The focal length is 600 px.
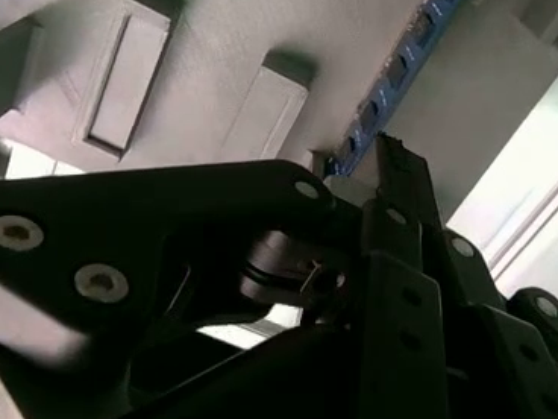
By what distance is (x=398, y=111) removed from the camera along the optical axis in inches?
8.18

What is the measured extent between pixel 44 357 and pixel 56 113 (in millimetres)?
165

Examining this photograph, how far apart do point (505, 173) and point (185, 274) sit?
6.18 inches

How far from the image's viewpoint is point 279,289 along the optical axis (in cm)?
11.4

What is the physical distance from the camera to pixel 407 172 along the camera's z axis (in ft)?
0.484

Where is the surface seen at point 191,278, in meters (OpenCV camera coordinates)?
(-0.015, 0.012, 0.107)

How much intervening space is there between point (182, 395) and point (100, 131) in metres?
0.157

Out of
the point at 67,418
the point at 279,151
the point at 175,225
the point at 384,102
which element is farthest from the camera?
the point at 279,151

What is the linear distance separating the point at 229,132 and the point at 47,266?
0.138 metres

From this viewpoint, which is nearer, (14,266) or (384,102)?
(14,266)

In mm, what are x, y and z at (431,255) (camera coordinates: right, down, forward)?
(32, 10, 124)

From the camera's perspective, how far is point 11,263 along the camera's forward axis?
7.7cm

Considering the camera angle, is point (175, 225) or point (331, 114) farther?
point (331, 114)

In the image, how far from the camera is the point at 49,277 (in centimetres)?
7.7

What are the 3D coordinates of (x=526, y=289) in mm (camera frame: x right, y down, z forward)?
(53, 17, 123)

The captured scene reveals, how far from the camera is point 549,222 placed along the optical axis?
0.232 metres

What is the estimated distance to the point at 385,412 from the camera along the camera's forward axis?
0.071m

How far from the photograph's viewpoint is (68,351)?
0.242ft

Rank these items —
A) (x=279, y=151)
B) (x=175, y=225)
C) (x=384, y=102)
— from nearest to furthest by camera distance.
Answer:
(x=175, y=225)
(x=384, y=102)
(x=279, y=151)

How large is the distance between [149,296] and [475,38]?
15.3cm

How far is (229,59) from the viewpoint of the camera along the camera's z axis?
20.5 cm

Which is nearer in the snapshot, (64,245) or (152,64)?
(64,245)
